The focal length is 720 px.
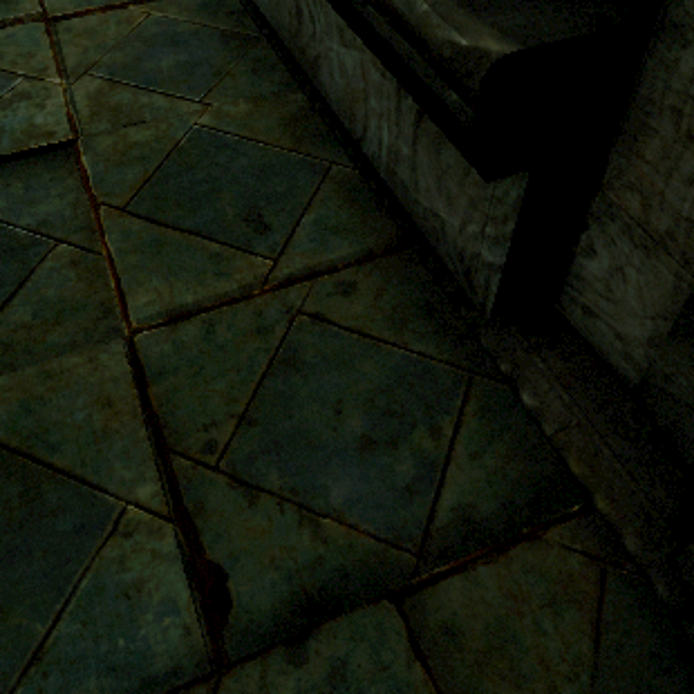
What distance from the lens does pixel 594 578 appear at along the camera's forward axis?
1.36m

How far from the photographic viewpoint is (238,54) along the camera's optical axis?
237 cm

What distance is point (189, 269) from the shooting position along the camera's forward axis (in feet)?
5.81

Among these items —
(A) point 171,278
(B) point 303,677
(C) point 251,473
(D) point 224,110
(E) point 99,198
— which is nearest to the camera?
(B) point 303,677

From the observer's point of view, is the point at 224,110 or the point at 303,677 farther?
the point at 224,110

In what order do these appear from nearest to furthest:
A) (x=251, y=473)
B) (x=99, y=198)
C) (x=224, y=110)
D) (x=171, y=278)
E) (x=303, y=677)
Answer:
(x=303, y=677) → (x=251, y=473) → (x=171, y=278) → (x=99, y=198) → (x=224, y=110)

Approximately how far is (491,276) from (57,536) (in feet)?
3.27

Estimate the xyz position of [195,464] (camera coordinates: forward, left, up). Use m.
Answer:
(1.50, 0.31, -0.22)

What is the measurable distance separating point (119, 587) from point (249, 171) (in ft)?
3.74

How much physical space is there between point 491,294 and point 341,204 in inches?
21.6

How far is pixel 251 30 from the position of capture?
247 centimetres

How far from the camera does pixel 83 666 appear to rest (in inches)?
49.8

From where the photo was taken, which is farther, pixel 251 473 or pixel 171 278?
pixel 171 278

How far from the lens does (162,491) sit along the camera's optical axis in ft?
4.71

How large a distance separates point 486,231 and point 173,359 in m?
0.75

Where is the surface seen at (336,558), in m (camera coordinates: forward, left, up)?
(1.41, 0.02, -0.37)

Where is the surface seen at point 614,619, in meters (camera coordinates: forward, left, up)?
(1.33, -0.44, -0.44)

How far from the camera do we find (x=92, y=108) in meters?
2.17

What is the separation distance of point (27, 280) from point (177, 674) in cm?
102

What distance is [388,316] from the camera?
5.69 ft

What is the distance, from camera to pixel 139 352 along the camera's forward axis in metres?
1.65

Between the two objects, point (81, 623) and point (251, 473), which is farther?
point (251, 473)

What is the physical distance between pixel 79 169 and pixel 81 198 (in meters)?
0.13
